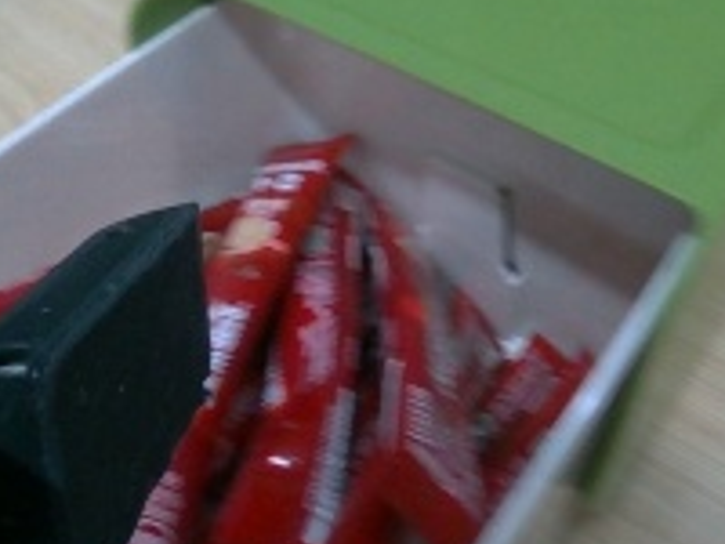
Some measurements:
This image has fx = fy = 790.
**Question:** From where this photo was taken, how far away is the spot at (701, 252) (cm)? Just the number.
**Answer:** 13.1

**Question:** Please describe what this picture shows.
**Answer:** The picture shows an open box with a green exterior and a pale interior, holding a number of slim red packets, with a dark gripper part at the left and a light wood-grain surface around the box.

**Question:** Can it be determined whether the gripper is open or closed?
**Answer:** No, too little of it is visible.

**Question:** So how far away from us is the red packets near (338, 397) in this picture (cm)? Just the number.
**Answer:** 16.0

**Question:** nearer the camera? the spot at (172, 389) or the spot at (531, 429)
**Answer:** spot at (172, 389)

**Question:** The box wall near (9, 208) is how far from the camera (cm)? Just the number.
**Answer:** 18.4

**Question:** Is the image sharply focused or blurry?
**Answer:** Blurry, with soft detail.

